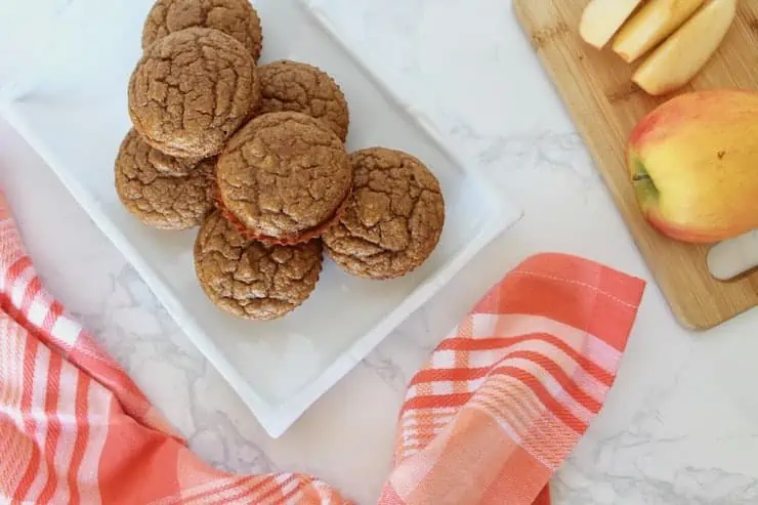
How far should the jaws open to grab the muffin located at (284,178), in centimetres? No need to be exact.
7
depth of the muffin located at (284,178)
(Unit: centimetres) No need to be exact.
65
